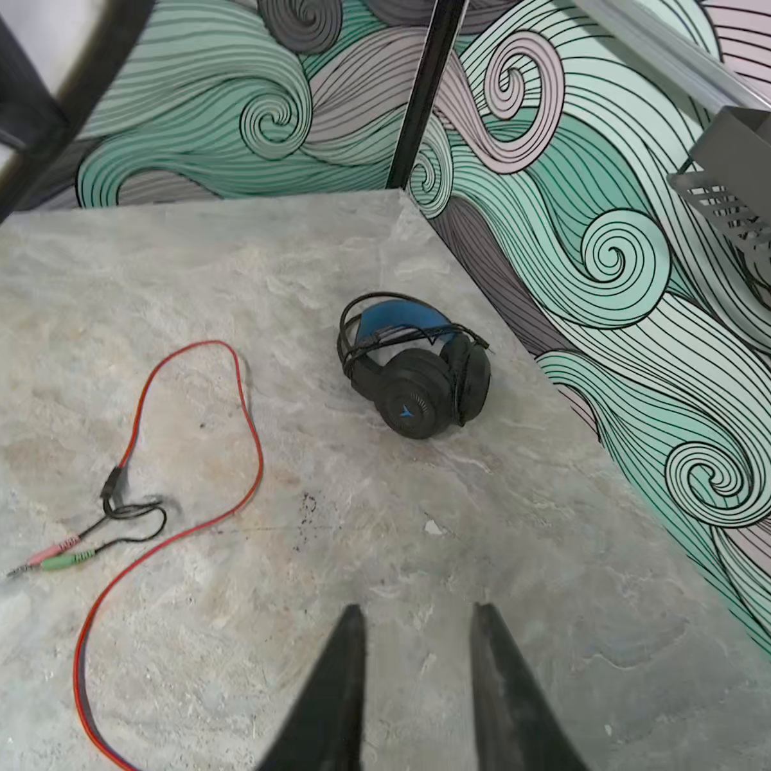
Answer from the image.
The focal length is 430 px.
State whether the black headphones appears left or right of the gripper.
right
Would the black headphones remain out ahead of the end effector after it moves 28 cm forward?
yep
